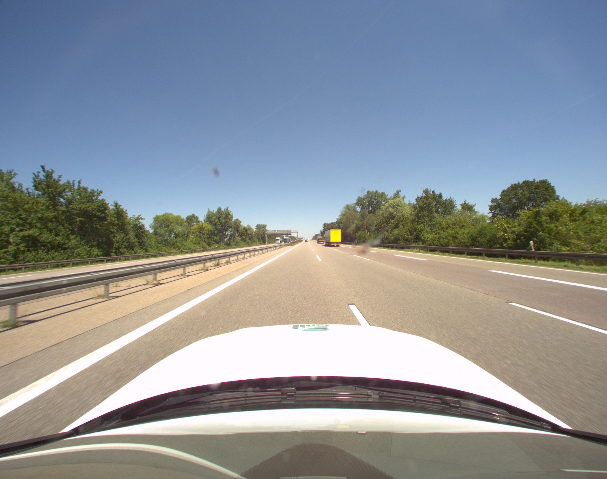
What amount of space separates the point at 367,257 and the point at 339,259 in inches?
137

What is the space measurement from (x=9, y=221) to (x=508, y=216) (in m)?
44.5

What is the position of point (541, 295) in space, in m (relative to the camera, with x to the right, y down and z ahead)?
(6.12, 1.48, 5.95)

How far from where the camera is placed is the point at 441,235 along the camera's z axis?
83.9 ft

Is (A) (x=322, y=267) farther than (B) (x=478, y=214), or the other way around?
(B) (x=478, y=214)

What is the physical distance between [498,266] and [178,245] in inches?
2138

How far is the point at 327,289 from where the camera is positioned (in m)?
7.03

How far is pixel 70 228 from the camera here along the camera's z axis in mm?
26265

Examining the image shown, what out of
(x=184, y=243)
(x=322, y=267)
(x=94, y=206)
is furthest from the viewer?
(x=184, y=243)

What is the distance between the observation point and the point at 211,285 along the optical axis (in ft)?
25.8

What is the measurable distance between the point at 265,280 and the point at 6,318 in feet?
19.9

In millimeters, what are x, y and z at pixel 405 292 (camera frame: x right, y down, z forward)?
(2767, 1526, 6417)

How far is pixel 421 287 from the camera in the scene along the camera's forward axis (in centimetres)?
718

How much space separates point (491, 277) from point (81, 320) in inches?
489

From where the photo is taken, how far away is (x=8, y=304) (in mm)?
4011

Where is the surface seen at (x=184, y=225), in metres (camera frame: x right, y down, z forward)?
(-43.47, -4.49, 79.89)

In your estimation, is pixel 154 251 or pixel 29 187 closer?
pixel 29 187

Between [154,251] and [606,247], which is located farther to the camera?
[154,251]

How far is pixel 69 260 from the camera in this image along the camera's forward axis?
1022 inches

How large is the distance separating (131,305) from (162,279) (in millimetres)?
3516

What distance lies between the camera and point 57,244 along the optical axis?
24.9 m

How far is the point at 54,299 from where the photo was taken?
21.5 feet

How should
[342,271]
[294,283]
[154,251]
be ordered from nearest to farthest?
[294,283] < [342,271] < [154,251]
